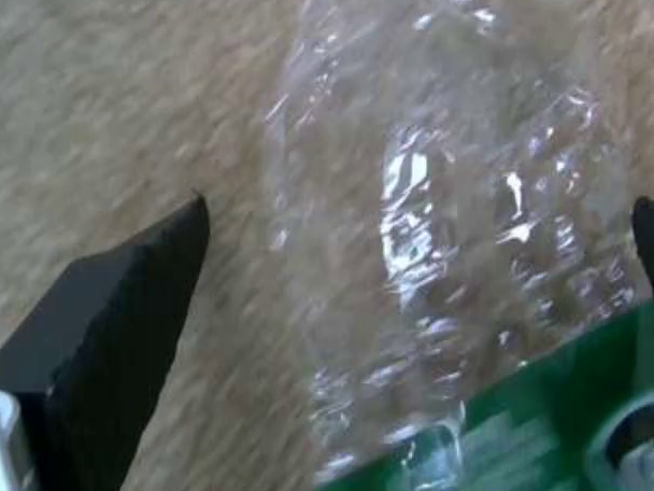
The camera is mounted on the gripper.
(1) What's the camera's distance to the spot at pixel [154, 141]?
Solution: 12.7 centimeters
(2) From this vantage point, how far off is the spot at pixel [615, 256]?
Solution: 11.7 centimeters
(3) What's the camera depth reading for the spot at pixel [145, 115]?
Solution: 12.7 centimeters
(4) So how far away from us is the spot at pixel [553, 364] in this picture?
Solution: 11.4 centimeters
